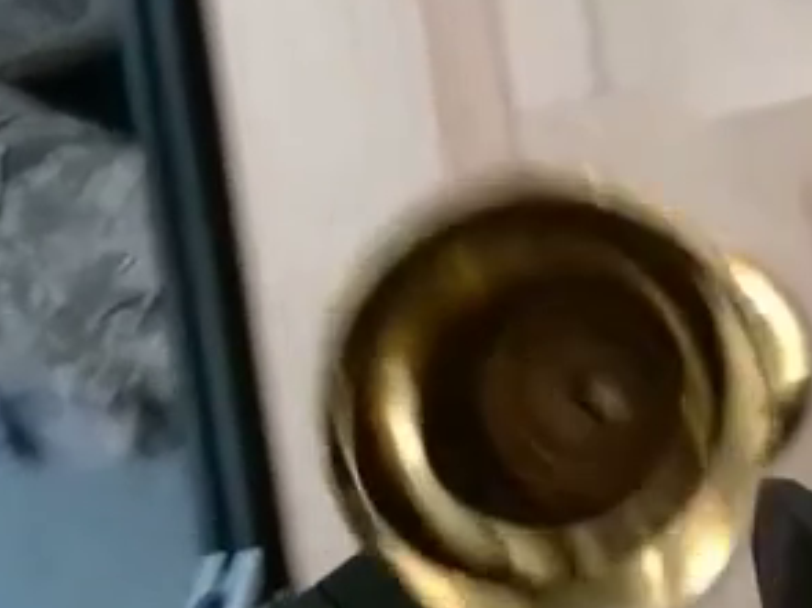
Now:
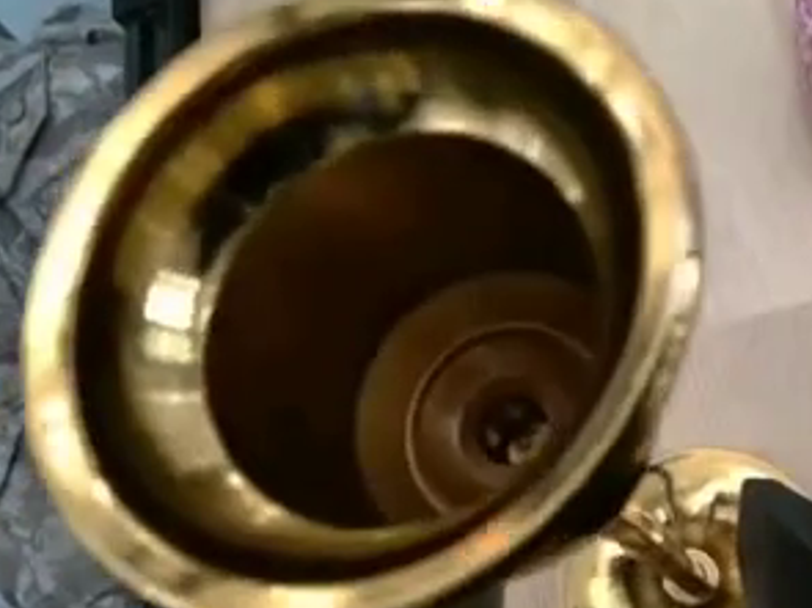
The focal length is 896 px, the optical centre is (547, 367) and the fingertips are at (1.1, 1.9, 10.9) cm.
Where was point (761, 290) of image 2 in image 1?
[763, 85]
